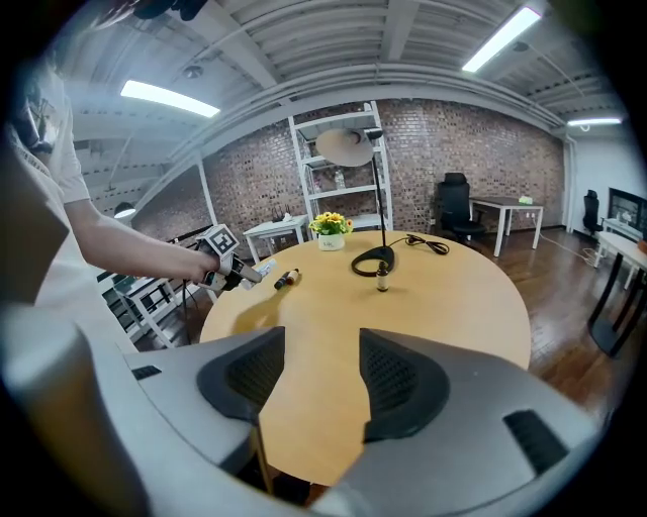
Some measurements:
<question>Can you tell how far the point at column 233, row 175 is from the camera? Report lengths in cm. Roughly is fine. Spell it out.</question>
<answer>Two hundred forty-seven centimetres</answer>
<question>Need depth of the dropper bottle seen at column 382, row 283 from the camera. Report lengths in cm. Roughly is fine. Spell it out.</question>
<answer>Thirty-seven centimetres</answer>
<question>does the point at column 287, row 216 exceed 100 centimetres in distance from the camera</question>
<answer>Yes</answer>
